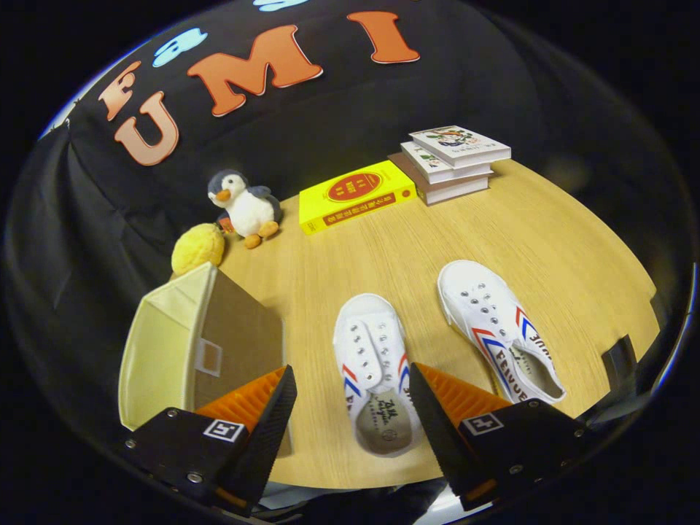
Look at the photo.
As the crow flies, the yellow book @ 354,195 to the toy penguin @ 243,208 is 261 mm.
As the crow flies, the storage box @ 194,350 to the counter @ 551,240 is 520 mm.
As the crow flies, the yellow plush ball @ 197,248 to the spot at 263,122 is 466 mm.
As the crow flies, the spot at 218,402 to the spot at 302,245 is 429 mm.
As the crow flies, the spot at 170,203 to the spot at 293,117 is 595 mm.
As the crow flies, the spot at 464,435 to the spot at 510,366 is 168 mm.
